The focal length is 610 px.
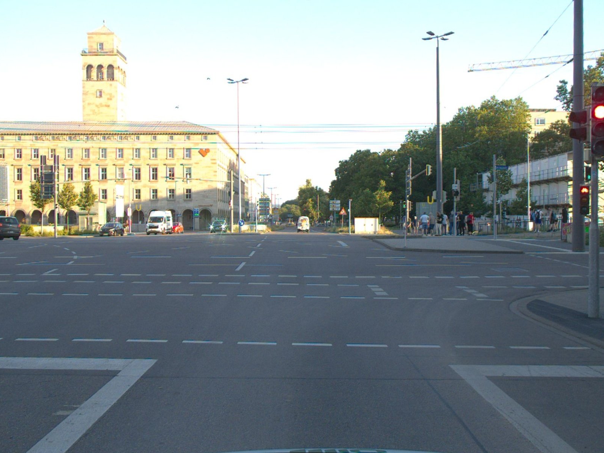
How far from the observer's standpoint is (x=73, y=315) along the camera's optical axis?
9675mm

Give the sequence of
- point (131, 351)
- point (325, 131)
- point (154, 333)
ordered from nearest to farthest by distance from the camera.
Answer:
point (131, 351)
point (154, 333)
point (325, 131)

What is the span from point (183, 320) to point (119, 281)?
5928 mm

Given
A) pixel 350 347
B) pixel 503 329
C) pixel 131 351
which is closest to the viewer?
pixel 131 351

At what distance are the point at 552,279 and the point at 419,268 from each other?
395 cm

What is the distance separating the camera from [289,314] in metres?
10.2

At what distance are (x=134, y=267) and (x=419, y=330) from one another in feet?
38.9

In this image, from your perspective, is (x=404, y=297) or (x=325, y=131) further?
(x=325, y=131)

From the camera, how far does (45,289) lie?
13.2m

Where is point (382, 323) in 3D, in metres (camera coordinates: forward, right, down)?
(9.34, 1.23, 1.42)

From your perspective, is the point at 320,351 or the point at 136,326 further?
the point at 136,326

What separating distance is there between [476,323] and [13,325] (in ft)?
22.7

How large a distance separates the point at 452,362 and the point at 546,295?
6968mm

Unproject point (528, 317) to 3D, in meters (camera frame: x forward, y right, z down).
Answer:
(10.08, 3.75, 1.44)

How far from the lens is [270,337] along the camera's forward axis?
8.26m

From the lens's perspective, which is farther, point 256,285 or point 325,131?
point 325,131

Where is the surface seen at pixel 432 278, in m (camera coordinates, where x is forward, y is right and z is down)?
(15.87, 3.41, 1.30)

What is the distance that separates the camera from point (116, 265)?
63.0 ft

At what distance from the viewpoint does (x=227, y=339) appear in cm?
797

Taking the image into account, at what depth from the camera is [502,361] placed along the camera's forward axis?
693cm

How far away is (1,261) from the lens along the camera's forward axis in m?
21.8

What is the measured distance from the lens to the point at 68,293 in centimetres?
1257

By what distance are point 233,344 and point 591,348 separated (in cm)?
452
